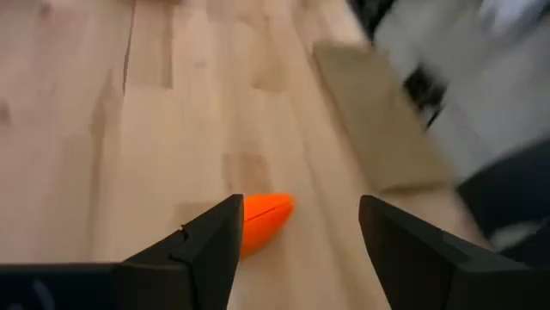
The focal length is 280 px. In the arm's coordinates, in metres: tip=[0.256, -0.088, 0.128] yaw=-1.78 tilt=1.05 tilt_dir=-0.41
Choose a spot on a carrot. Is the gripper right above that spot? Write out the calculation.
Carrot: pixel (267, 214)
Where the gripper would land: (228, 293)
Offset right in the image: about 0.022 m
Offset up in the image: about 0.060 m
Image right, in the arm's axes = (cos(yaw), sin(yaw)) = (cos(-1.78), sin(-1.78)) = (-0.208, -0.978)
Image up, in the arm's axes = (-sin(yaw), cos(yaw)) = (0.978, -0.208)
Move = offset right * image right + offset up * image up = 0.022 * (-0.208, -0.978) + 0.060 * (0.978, -0.208) = (0.054, -0.034) m
Target = tip + move = (0.256, -0.088) + (0.054, -0.034) = (0.310, -0.122) m
Distance to move = sqrt(0.054^2 + (-0.034)^2) = 0.064 m
Lined up (within 0.02 m)? 0.064 >= 0.02, so no
